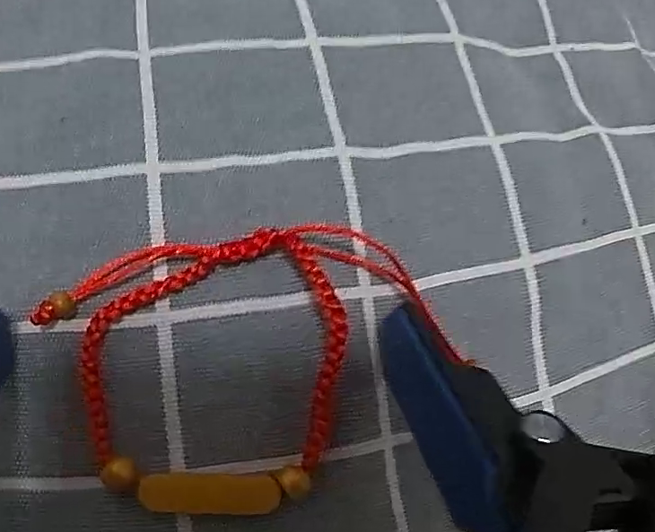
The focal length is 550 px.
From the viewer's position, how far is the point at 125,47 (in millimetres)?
138

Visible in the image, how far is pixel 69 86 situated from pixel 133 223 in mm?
45

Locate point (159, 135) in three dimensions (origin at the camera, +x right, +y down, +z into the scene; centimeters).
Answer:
(-4.2, -3.3, 13.3)

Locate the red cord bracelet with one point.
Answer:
[215, 374]

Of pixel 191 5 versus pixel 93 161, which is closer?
pixel 93 161

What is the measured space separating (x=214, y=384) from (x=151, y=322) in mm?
20

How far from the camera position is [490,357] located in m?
0.14

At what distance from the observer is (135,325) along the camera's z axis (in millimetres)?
119

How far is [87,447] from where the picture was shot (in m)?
0.11

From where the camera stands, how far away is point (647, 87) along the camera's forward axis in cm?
18.5

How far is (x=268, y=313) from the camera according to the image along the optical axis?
0.13 meters

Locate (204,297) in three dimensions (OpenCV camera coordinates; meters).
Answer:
(-0.028, 0.007, 0.124)

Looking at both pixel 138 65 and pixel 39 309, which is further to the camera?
pixel 138 65

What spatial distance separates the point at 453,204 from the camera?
0.486 ft

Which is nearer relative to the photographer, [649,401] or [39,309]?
[39,309]

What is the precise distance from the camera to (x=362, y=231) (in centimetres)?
13.8

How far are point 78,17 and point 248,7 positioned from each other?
0.05 metres

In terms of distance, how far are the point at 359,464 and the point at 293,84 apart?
10.0 centimetres
